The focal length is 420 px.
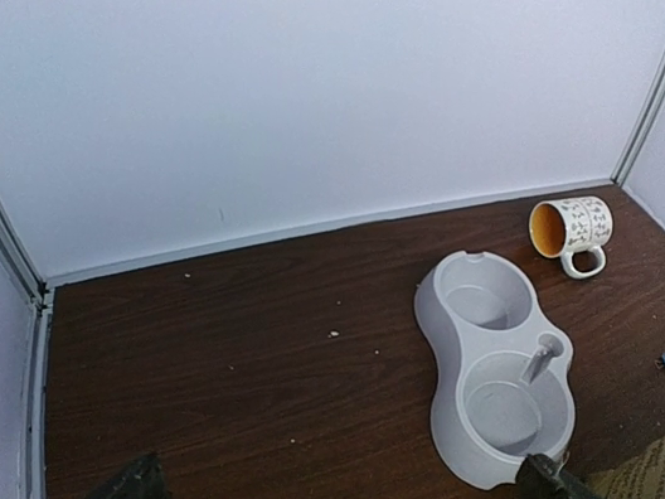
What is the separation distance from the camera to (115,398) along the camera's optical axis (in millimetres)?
410

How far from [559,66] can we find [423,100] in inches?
10.40

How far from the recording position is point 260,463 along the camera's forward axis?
1.237 ft

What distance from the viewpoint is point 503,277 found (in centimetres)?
53.0

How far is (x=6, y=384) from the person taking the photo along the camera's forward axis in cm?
40.5

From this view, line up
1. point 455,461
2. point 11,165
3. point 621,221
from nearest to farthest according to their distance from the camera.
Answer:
point 455,461, point 11,165, point 621,221

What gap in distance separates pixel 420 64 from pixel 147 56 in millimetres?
342

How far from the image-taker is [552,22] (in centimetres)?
52.7

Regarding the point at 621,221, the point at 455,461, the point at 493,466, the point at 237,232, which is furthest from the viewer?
the point at 621,221

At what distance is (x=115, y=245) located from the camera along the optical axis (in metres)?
0.553

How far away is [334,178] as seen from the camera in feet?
1.999

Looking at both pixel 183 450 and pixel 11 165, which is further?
pixel 11 165

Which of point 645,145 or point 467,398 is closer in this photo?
point 467,398

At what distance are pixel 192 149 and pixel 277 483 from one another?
39.7 cm

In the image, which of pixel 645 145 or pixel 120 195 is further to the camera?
pixel 645 145

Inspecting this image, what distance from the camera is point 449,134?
0.620 metres

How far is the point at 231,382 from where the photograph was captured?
441 millimetres

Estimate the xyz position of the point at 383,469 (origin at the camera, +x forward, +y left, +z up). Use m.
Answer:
(0.379, -0.050, -0.217)

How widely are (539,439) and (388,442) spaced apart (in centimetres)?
16.5

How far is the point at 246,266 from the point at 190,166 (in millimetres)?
153

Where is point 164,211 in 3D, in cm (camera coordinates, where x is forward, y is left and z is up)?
(54.8, 22.9, 5.3)

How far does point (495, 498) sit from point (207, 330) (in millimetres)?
374

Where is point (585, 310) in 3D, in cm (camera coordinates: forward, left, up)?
(53.8, -36.7, -8.6)
